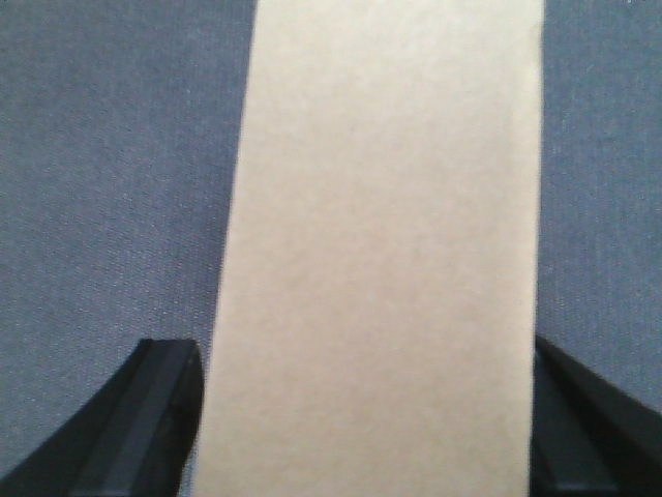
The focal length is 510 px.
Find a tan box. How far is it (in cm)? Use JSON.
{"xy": [383, 250], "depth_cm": 7.5}
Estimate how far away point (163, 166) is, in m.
0.247
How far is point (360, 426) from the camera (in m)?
0.070
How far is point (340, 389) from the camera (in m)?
0.071
